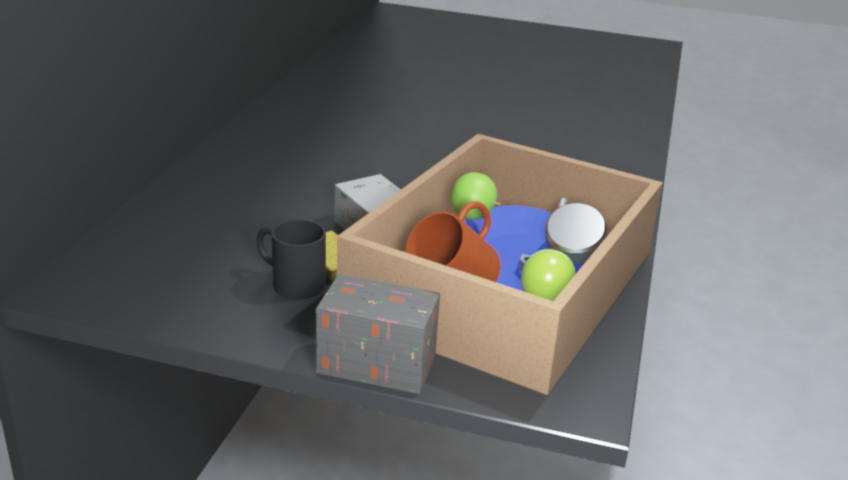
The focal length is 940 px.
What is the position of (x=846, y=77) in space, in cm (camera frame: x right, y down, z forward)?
(198.8, -76.5, 442.6)

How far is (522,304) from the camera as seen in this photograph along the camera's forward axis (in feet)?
3.541

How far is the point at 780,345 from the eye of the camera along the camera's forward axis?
2474mm

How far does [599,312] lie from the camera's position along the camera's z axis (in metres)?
1.239

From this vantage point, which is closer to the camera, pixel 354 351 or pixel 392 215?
pixel 354 351

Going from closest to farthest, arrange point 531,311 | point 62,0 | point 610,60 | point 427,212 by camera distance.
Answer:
point 531,311, point 62,0, point 427,212, point 610,60

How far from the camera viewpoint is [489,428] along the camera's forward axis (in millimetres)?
1082

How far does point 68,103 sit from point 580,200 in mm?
749

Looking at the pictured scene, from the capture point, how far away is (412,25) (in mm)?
2377

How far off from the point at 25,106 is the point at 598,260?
0.750 meters

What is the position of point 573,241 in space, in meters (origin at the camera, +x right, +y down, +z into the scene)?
(0.204, 0.002, 1.283)

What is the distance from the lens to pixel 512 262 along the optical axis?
4.328 feet

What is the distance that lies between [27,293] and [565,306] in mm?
706

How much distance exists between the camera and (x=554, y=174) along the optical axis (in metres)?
1.433

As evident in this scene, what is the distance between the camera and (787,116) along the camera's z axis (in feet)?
12.923

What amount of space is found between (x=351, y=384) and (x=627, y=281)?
0.455m

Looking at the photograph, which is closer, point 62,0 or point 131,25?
point 62,0
